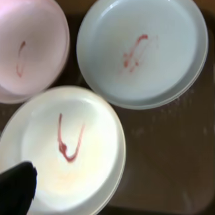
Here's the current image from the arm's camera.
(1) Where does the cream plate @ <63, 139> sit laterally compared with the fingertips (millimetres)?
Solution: 109 mm to the left.
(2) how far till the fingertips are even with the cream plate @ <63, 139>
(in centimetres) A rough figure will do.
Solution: 19 cm.
